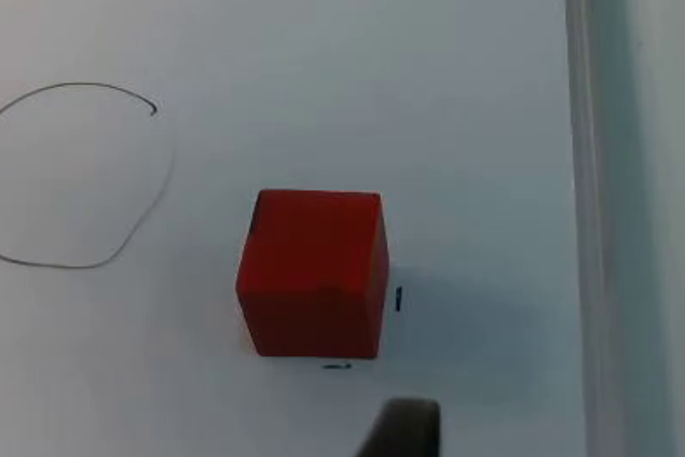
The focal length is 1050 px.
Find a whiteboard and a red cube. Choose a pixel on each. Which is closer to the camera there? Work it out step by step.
Whiteboard: pixel (388, 59), depth ≈ 54.4 cm
Red cube: pixel (315, 262), depth ≈ 39.3 cm
Depths: 39.3 < 54.4
Closer to the camera: red cube
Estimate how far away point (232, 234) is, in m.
0.470
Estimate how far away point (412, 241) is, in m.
0.466
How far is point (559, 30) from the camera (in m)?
0.557
